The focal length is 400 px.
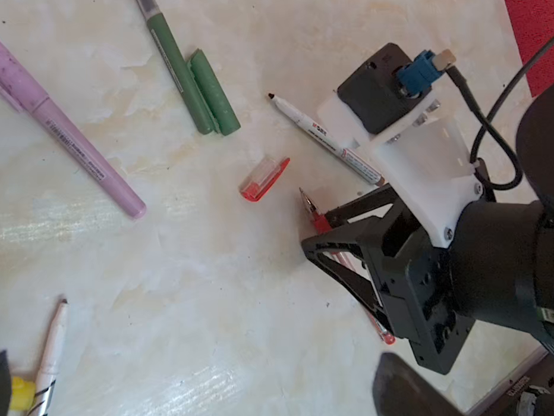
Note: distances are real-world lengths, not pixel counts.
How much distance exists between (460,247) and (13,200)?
225 mm

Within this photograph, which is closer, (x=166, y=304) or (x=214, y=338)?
(x=166, y=304)

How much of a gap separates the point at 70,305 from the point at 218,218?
10.3 centimetres

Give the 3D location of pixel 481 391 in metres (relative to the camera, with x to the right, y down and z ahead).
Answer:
(0.179, 0.152, 0.447)

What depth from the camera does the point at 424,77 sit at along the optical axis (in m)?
0.205

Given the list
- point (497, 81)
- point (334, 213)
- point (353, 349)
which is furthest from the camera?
point (497, 81)

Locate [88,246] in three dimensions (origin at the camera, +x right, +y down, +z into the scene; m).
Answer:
(-0.103, 0.020, 0.206)

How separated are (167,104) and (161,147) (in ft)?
0.091

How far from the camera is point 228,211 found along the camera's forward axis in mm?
271

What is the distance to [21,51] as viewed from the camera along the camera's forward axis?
0.186 m

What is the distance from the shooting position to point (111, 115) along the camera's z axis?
0.719 ft

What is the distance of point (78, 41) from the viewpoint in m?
0.208

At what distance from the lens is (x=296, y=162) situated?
31.8cm

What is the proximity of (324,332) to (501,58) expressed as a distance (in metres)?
0.465

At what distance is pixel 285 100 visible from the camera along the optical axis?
1.005ft

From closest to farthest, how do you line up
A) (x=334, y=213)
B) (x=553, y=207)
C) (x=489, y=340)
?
1. (x=553, y=207)
2. (x=334, y=213)
3. (x=489, y=340)

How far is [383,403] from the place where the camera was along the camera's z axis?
0.349ft

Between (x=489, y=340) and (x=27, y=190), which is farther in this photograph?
(x=489, y=340)

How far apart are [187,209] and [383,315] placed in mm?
131

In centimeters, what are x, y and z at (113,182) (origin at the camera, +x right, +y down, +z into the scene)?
(-9.1, -1.3, 21.0)

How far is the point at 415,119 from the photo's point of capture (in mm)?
208

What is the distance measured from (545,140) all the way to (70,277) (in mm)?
206

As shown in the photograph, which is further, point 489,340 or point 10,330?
point 489,340
